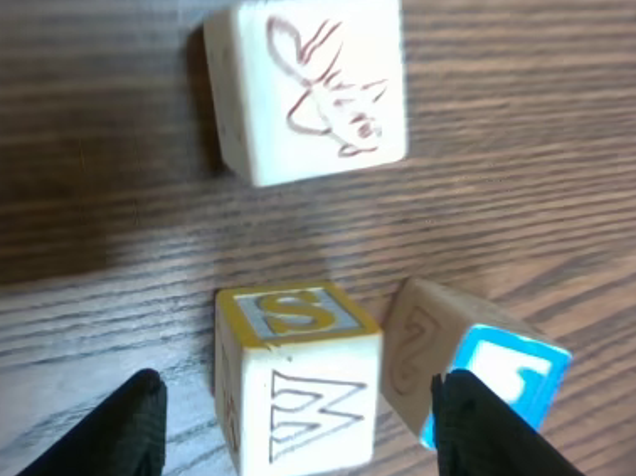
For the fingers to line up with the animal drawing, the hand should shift 3 millimeters right.
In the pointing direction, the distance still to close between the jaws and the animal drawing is 22 millimeters.
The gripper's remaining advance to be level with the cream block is 7 millimeters.
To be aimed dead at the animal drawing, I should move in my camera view up.
